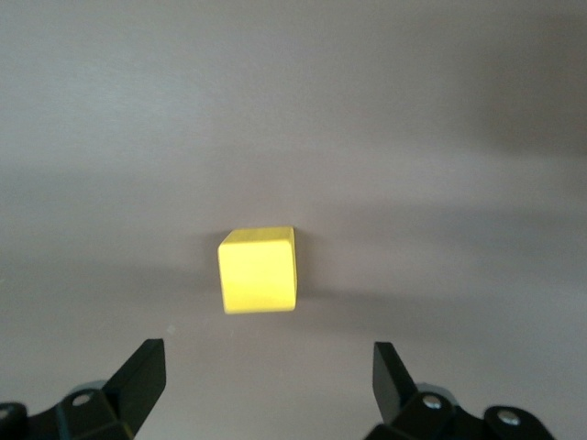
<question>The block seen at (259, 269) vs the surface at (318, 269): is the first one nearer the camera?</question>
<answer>yes</answer>
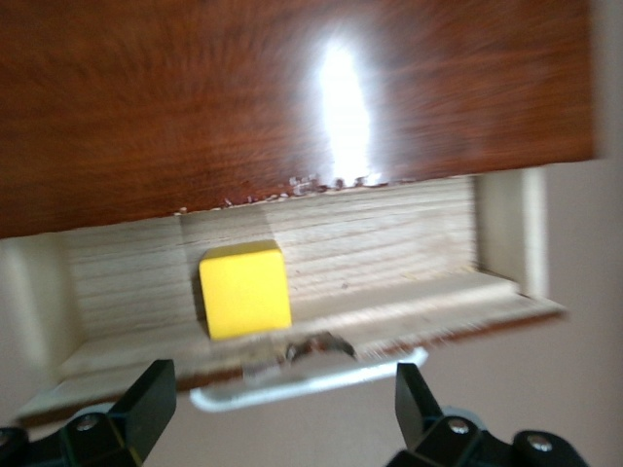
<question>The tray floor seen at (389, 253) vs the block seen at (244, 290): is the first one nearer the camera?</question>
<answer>no</answer>
